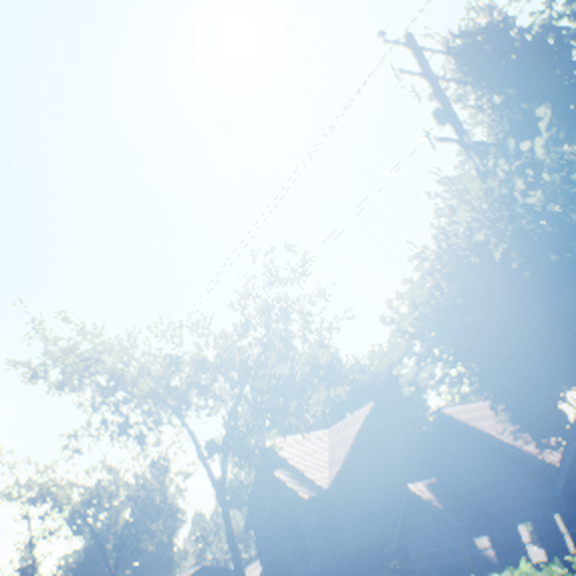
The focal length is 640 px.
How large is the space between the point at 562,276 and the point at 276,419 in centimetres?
2047

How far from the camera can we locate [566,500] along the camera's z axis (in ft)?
85.1

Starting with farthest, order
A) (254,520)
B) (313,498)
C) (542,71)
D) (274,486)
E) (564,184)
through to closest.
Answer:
(254,520) > (274,486) > (313,498) > (542,71) > (564,184)

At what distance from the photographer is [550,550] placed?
26.7 meters

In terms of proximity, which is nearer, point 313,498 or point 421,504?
point 421,504

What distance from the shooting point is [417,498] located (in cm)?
3020

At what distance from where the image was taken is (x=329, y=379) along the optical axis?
257 ft

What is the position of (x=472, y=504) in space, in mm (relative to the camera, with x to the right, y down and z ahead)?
(7892, 9166, 29439)

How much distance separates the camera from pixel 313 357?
257ft

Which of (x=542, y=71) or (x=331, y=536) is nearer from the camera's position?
(x=542, y=71)

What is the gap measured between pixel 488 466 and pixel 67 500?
40.4 metres

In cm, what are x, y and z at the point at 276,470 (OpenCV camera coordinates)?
(-77, 1077, 4037)

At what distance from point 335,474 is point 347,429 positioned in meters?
4.56

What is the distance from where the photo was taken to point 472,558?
36702mm

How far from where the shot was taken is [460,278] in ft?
49.7

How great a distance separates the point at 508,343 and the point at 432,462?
19347 millimetres

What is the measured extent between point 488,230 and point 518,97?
4133mm

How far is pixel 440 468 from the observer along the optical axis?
31269 mm

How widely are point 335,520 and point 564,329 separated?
98.6 ft

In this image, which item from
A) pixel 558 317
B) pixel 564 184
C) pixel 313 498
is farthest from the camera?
pixel 313 498

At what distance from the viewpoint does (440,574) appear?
3170 cm

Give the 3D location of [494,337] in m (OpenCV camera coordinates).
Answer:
(4.21, 0.94, 13.62)

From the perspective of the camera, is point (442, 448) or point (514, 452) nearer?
point (514, 452)
